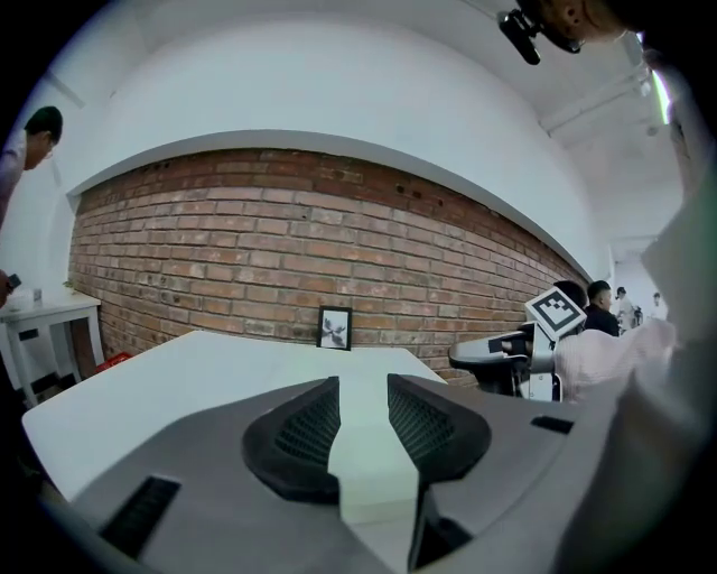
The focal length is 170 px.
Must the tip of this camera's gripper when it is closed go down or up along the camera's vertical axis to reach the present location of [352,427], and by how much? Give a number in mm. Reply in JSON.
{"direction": "down", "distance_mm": 168}

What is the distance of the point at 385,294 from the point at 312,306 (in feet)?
0.873

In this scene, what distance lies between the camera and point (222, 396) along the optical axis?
0.227 metres

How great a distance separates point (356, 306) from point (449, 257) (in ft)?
1.460

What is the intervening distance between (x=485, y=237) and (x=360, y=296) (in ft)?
2.267

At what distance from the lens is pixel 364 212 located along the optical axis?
1.920 feet

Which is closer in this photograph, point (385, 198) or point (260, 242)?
point (260, 242)

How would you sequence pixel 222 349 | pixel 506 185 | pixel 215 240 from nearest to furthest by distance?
pixel 222 349
pixel 215 240
pixel 506 185

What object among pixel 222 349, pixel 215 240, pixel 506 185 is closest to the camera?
pixel 222 349

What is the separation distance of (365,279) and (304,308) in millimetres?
236

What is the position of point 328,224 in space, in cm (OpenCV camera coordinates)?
(-11.4, -22.5, 56.2)

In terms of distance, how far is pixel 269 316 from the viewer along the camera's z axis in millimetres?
531

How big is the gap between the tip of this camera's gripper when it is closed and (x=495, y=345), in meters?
0.182

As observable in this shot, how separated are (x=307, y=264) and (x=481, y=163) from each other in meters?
0.818

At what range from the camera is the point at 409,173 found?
2.010 ft

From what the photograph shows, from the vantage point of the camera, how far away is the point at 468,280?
27.30 inches

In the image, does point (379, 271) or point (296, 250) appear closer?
point (296, 250)

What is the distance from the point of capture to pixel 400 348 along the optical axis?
2.076 ft

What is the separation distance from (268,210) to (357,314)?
48.8 centimetres

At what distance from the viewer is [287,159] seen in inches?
20.28

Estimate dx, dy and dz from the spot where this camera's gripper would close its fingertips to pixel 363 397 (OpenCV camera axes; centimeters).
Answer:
(-0.4, 16.9, 20.3)

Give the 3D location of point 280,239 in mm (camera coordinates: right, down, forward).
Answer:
(-275, -170, 530)

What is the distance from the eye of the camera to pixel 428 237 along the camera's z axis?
64.1 cm

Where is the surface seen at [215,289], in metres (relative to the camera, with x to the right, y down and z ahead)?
(-0.512, 0.002, 0.486)

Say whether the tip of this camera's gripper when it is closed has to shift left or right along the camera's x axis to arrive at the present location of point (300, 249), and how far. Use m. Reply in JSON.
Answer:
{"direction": "left", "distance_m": 0.214}

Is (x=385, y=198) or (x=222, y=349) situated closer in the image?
(x=222, y=349)

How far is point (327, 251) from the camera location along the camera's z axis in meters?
0.565
